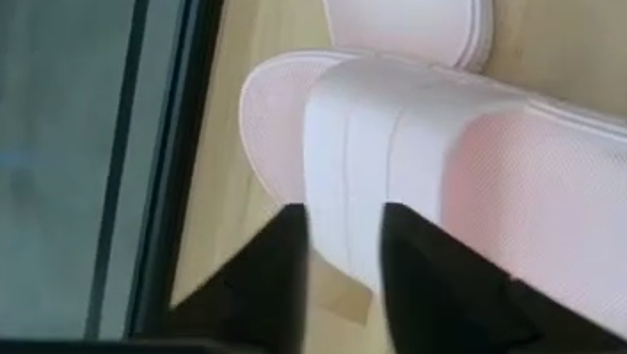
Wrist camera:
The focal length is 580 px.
Input: I need the actual distance from pixel (151, 4) to pixel (270, 64), not the on-screen one. Answer in metres.
Output: The direct distance between pixel (151, 4) and pixel (270, 64) works out to 1.712 m.
Input: I need the actual distance from pixel (82, 321) to pixel (183, 77), not the on-screen one. Answer in metres.
Output: The direct distance between pixel (82, 321) and pixel (183, 77) works out to 1.912 m.
Input: I need the actual distance from pixel (190, 54) to pixel (50, 324), not the on-screen one. Answer in metres.
Output: The direct distance between pixel (190, 54) and pixel (50, 324) works out to 2.106 m.
